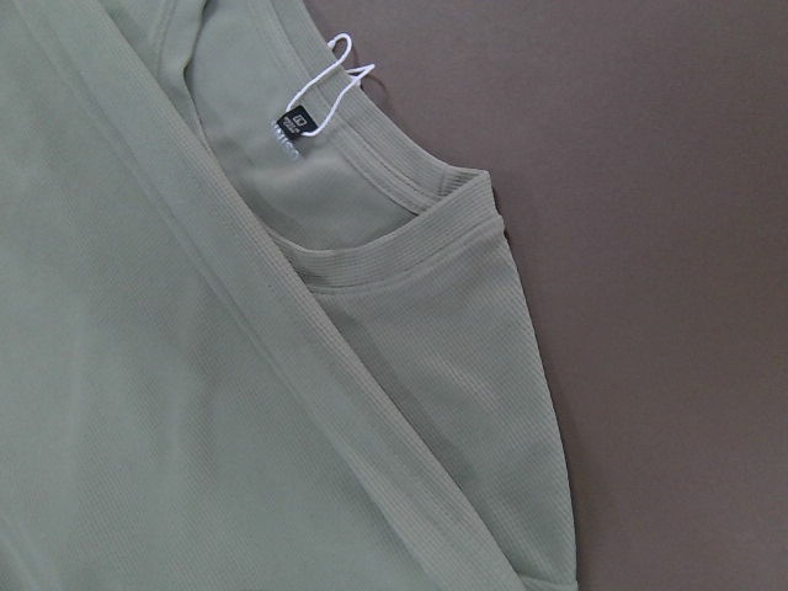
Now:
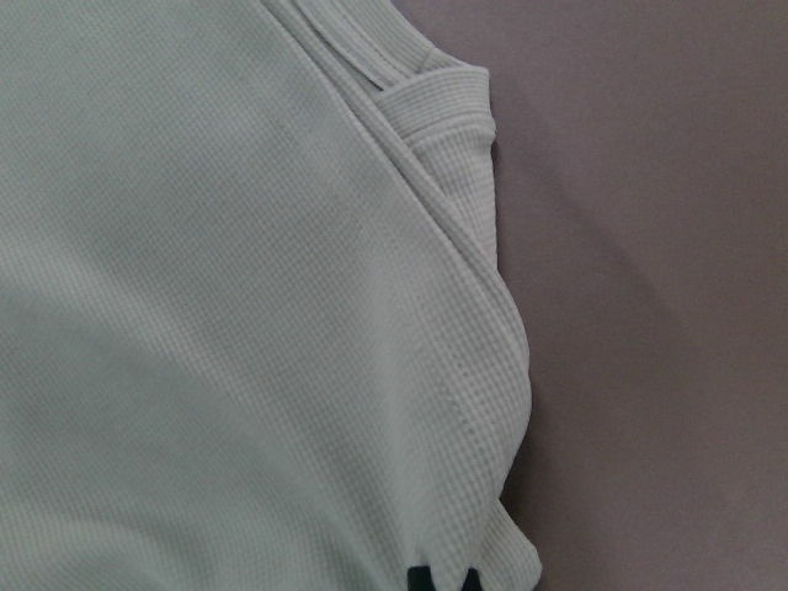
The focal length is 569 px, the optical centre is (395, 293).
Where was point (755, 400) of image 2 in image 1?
[756, 462]
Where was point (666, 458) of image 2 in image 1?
[685, 506]
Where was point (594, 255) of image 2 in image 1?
[620, 348]
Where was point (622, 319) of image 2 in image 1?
[645, 398]
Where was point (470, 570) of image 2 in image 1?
out of view
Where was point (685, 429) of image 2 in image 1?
[699, 484]
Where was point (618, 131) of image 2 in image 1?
[636, 250]
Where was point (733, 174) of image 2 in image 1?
[732, 282]
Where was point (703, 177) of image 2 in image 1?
[707, 286]
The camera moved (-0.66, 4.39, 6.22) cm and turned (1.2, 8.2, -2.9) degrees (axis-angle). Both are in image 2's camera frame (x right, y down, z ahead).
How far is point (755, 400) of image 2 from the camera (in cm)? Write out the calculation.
Same point in image 1: (756, 462)
Lens distortion: small
Corrected for the turn = (756, 462) rotated by (-1.2, -8.2, 2.9) degrees = (644, 477)
Parallax in x = 644 - 755 = -111 px
Pixels from centre = 644 - 395 = 249 px
Depth = (focal length * move right - pixels from centre * move ahead) / parallax = (569 * (-0.66) - 249 * 6.22) / (-111) = (-375.54 - 1548.78) / (-111) = -1924.32 / (-111) = 17.3 cm
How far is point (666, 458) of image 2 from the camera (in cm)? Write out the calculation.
Same point in image 1: (685, 506)
Lens distortion: small
Corrected for the turn = (685, 506) rotated by (-1.2, -8.2, 2.9) degrees = (580, 519)
Parallax in x = 580 - 666 = -86 px
Pixels from centre = 580 - 395 = 185 px
Depth = (focal length * move right - pixels from centre * move ahead) / parallax = (569 * (-0.66) - 185 * 6.22) / (-86) = (-375.54 - 1150.7) / (-86) = -1526.24 / (-86) = 17.7 cm
